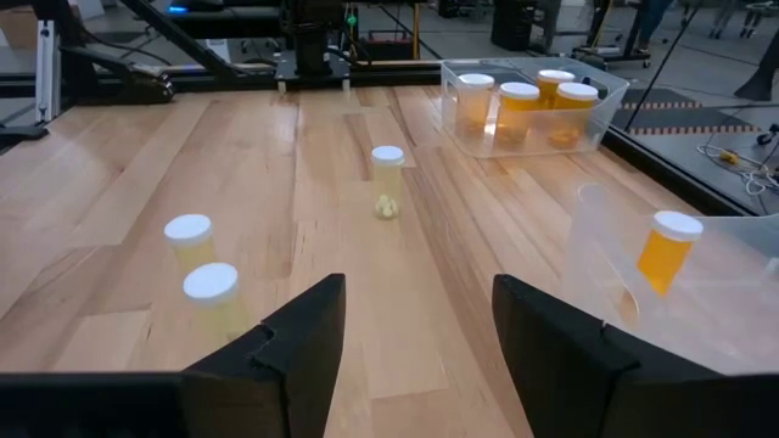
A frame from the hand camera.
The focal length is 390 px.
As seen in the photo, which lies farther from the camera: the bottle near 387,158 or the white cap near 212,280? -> The bottle.
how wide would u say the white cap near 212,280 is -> 2.7 centimeters.
